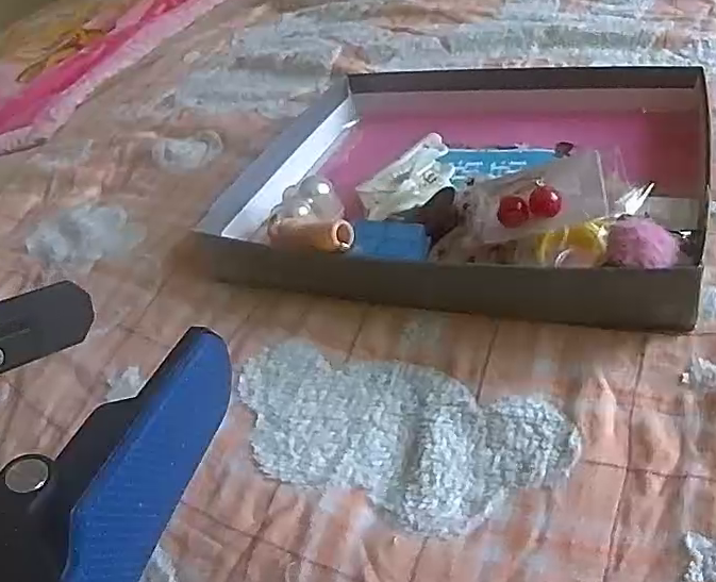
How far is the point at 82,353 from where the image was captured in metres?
0.410

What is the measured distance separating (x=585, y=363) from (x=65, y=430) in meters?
0.302

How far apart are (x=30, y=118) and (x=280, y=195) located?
0.510m

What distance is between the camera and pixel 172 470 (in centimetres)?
10.3

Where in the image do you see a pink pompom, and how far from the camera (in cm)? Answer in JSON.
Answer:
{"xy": [644, 244], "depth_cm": 28.0}

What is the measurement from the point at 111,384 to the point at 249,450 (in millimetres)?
115

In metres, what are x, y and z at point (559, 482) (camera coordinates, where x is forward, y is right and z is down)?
(0.266, 0.082, 0.086)

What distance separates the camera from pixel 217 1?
1.026 meters

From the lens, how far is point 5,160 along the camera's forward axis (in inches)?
28.36

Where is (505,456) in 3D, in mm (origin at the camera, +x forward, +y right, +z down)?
(284, 63, 76)

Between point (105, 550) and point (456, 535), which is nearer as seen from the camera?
point (105, 550)

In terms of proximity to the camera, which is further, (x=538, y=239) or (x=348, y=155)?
(x=348, y=155)

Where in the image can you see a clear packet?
(529,204)

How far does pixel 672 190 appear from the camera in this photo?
367 millimetres

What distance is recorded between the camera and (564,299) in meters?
0.309

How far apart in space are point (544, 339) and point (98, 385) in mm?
267

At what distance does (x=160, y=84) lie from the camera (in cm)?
76.3

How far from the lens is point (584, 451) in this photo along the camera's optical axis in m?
0.271

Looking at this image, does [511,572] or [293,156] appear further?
[293,156]
